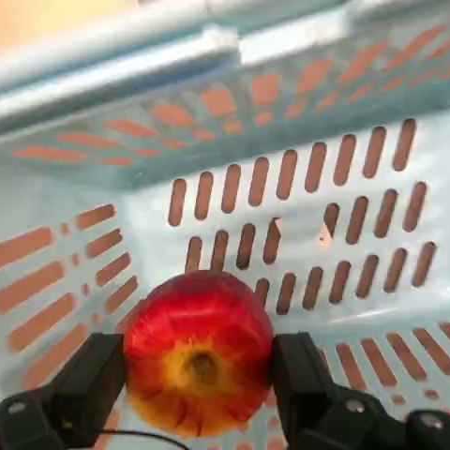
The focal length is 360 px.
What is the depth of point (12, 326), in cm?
15.8
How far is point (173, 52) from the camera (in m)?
0.098
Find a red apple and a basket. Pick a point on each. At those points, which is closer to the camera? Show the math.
Red apple: at (198, 337), depth ≈ 12.7 cm
Basket: at (321, 150), depth ≈ 26.7 cm
Depths: 12.7 < 26.7
Closer: red apple
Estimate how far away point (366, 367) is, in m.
0.247
